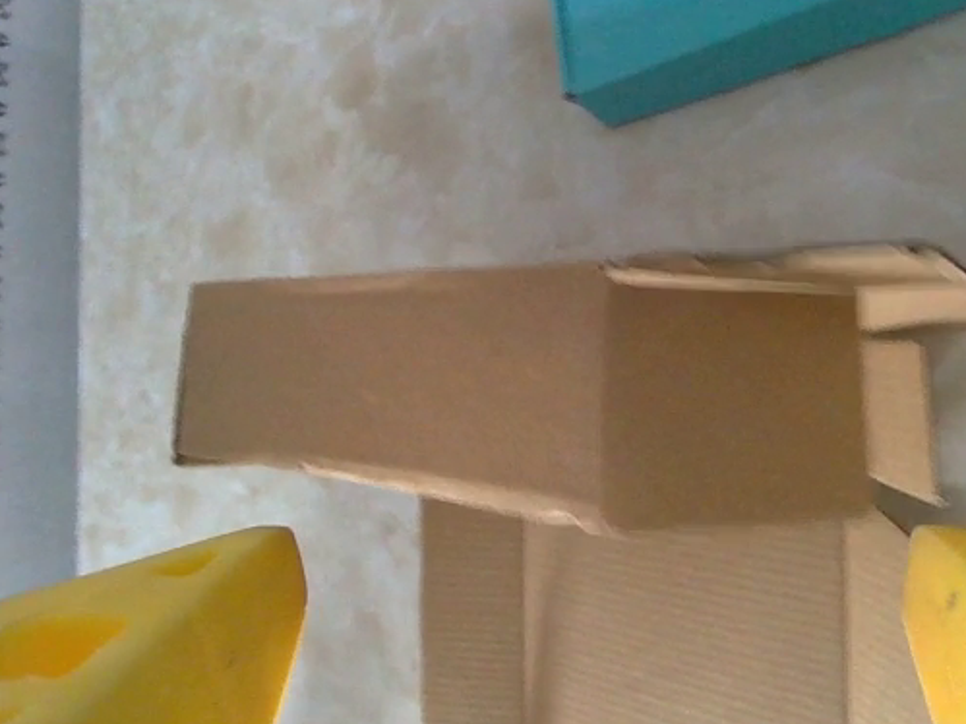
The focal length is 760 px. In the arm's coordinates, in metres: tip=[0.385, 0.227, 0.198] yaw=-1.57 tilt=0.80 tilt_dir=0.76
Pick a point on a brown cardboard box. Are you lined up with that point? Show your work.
Brown cardboard box: at (699, 395)
Spot straight below the gripper: (803, 484)
Error right in the image ≈ -0.014 m
Error up in the image ≈ 0.017 m
Image right, in the arm's axes = (cos(yaw), sin(yaw)) = (cos(-1.57), sin(-1.57)) = (0.001, -1.000)
Image up, in the arm's axes = (-sin(yaw), cos(yaw)) = (1.000, 0.001)
Move = error right × image right + error up × image up = -0.014 × (0.001, -1.000) + 0.017 × (1.000, 0.001) = (0.017, 0.014) m
Target = tip + move = (0.385, 0.227) + (0.017, 0.014) = (0.402, 0.241) m
Length of the move = √(0.017² + 0.014²) = 0.022 m
Lined up (within 0.02 m)? 0.022 ≥ 0.02, so no
